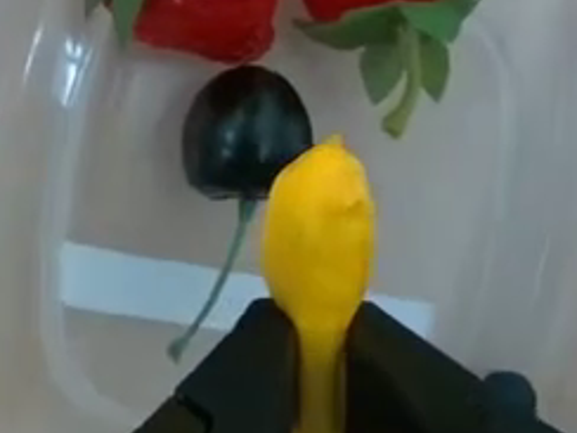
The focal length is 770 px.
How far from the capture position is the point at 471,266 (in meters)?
0.193

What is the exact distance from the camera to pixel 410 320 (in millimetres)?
187

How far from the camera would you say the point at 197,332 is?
16.4 cm

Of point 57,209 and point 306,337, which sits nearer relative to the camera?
point 306,337

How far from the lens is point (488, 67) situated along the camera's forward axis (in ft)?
0.619

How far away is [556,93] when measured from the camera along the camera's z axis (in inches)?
7.86

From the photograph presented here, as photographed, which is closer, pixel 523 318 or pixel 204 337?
pixel 204 337

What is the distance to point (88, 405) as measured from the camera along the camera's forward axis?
156mm

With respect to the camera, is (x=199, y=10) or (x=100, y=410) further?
(x=100, y=410)

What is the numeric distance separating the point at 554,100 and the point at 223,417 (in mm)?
157

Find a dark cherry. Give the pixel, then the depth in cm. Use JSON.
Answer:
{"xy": [244, 133], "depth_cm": 13.9}

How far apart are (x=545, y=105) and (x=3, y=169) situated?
13.3 centimetres

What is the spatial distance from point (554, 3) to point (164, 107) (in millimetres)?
106

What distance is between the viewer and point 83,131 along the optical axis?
0.148 m

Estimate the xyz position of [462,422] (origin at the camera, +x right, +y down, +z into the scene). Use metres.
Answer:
(0.016, 0.018, 0.070)

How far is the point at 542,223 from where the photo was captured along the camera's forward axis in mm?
203

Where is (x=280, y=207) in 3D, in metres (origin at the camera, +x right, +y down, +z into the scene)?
(-0.001, -0.001, 0.101)

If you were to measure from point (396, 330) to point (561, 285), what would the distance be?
128 mm
